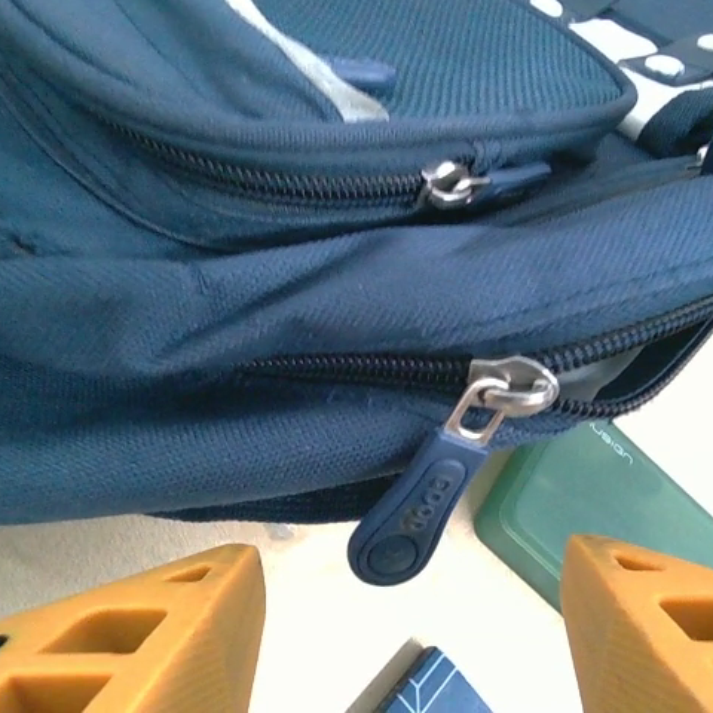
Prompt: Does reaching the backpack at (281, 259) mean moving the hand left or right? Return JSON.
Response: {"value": "left"}

